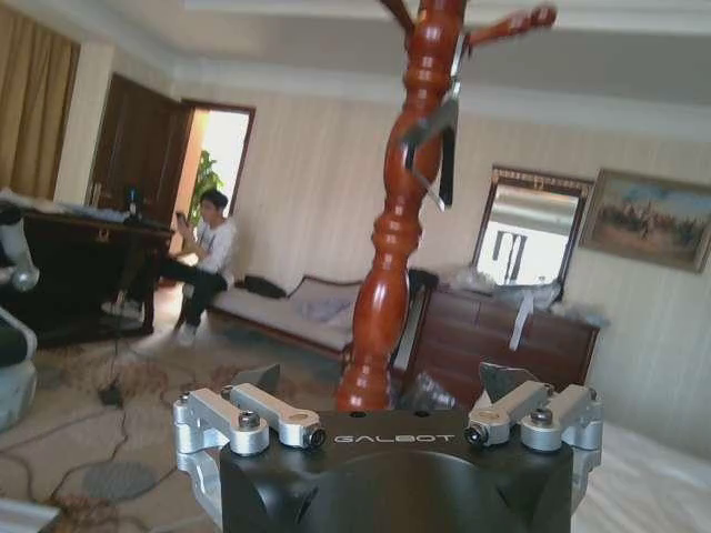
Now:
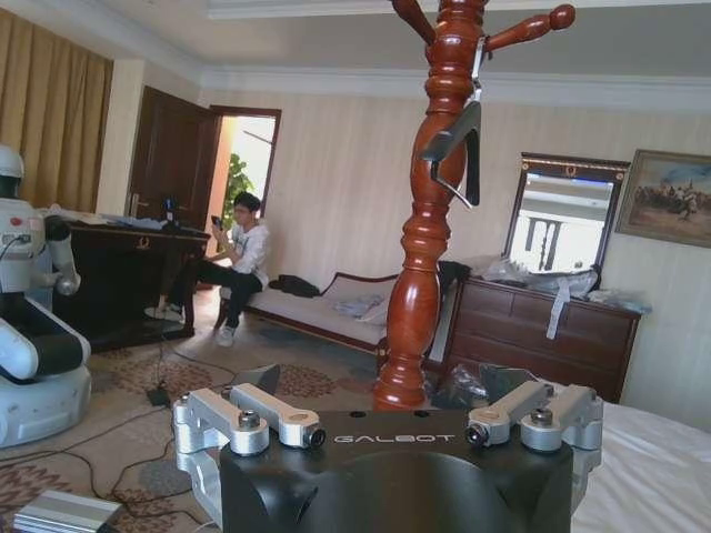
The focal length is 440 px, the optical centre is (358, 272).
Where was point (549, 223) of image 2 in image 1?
[515, 237]
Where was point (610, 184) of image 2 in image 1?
[575, 201]
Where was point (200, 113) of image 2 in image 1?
[171, 105]
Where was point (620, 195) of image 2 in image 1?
[584, 212]
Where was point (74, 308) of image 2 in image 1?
[22, 299]
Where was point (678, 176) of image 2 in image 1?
[638, 196]
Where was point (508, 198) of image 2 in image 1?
[477, 208]
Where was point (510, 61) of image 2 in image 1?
[485, 75]
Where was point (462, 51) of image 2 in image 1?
[442, 44]
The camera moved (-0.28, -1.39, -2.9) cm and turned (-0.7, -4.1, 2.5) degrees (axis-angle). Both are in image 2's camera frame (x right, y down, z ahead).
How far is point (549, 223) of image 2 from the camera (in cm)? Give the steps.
In image 1: (515, 237)
Lens distortion: small
Corrected for the turn = (515, 237) rotated by (0.7, 4.1, -2.5) degrees = (550, 223)
Shift in x = 550 - 549 = 1 px, too small to triangulate
Depth: about 334.3 cm
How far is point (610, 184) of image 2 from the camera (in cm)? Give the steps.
In image 1: (575, 201)
Lens distortion: small
Corrected for the turn = (575, 201) rotated by (0.7, 4.1, -2.5) degrees = (613, 182)
Shift in x = 613 - 610 = 3 px, too small to triangulate
Depth: about 318.0 cm
